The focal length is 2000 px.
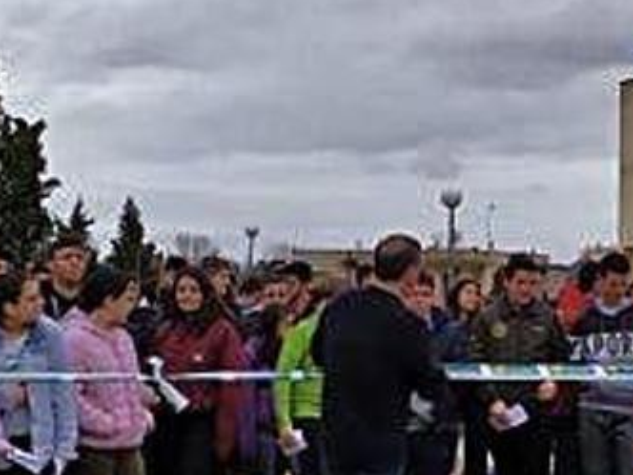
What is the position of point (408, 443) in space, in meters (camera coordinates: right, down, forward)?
(0.52, 1.15, 11.16)

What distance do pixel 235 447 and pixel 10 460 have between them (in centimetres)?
195

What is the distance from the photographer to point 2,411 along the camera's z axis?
9.58m

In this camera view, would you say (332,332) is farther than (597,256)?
No

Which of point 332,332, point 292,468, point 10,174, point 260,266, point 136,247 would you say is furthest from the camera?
point 136,247

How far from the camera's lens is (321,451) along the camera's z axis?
956 cm

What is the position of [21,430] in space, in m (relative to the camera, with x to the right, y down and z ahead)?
(-1.41, 0.92, 9.68)

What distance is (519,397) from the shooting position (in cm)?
1119

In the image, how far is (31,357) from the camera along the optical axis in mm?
9679

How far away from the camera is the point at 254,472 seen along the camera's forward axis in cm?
1209

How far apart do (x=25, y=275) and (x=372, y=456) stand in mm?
2086

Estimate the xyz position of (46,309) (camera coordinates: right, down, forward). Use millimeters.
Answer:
(-1421, 384, 10682)

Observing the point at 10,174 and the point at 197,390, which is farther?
the point at 10,174

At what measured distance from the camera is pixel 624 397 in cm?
1131

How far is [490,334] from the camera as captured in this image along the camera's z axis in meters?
11.4

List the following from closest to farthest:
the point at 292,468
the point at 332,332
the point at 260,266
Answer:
the point at 332,332 → the point at 292,468 → the point at 260,266

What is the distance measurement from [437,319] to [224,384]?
66.5 inches

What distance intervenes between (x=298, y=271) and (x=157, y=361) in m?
2.40

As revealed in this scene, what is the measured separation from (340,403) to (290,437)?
196 centimetres

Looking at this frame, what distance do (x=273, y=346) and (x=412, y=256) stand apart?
3420 millimetres

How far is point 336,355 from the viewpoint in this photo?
910cm

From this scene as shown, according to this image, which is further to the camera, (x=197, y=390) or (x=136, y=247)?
(x=136, y=247)

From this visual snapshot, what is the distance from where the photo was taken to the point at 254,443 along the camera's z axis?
1175 centimetres
